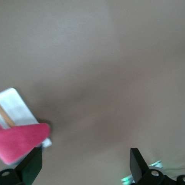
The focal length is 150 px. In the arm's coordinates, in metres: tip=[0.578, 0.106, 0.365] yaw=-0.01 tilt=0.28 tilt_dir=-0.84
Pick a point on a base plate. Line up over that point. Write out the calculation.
Base plate: pixel (14, 106)
Spot straight below the gripper: (72, 82)
Gap right in the image ≈ -0.194 m
Gap up in the image ≈ -0.067 m
Image right, in the arm's axes = (cos(yaw), sin(yaw)) = (cos(-0.01), sin(-0.01)) = (1.000, -0.010)
Image up, in the arm's axes = (-sin(yaw), cos(yaw)) = (0.010, 1.000)
Move = gap right × image right + gap up × image up = -0.194 × (1.000, -0.010) + (-0.067) × (0.010, 1.000) = (-0.195, -0.065) m
Goal = tip + move = (0.578, 0.106) + (-0.195, -0.065) = (0.383, 0.041) m
Distance to move = √((-0.195)² + (-0.065)²) = 0.206 m
Already lined up (within 0.02 m)? 0.206 ≥ 0.02, so no
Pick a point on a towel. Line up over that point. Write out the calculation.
Towel: pixel (12, 138)
Spot straight below the gripper: (72, 82)
Gap right in the image ≈ -0.176 m
Gap up in the image ≈ -0.120 m
Image right, in the arm's axes = (cos(yaw), sin(yaw)) = (cos(-0.01), sin(-0.01)) = (1.000, -0.010)
Image up, in the arm's axes = (-sin(yaw), cos(yaw)) = (0.010, 1.000)
Move = gap right × image right + gap up × image up = -0.176 × (1.000, -0.010) + (-0.120) × (0.010, 1.000) = (-0.177, -0.118) m
Goal = tip + move = (0.578, 0.106) + (-0.177, -0.118) = (0.401, -0.012) m
Distance to move = √((-0.177)² + (-0.118)²) = 0.213 m
Already lined up (within 0.02 m)? 0.213 ≥ 0.02, so no
